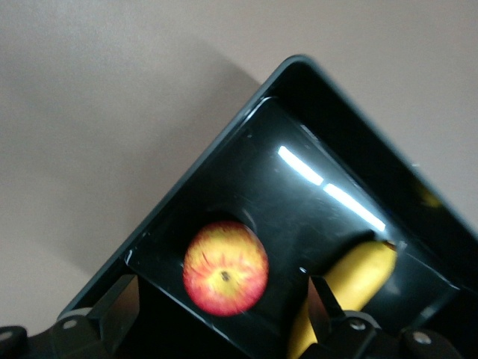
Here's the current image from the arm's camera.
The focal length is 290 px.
Which side of the fingers is the curved yellow banana on, and how far over? That's 12.4 centimeters right.
Is the apple less than 2 centimeters from where the fingers end? (Y/N) N.
Estimate the camera's range to the curved yellow banana. 26.7 centimeters, roughly.
